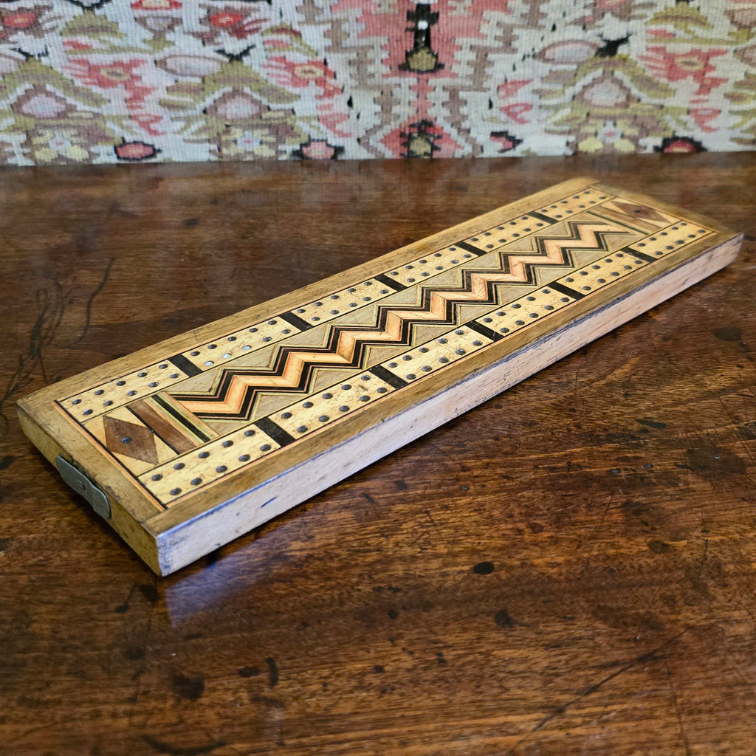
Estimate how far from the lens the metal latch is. 476 millimetres.
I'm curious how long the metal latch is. 31 millimetres.
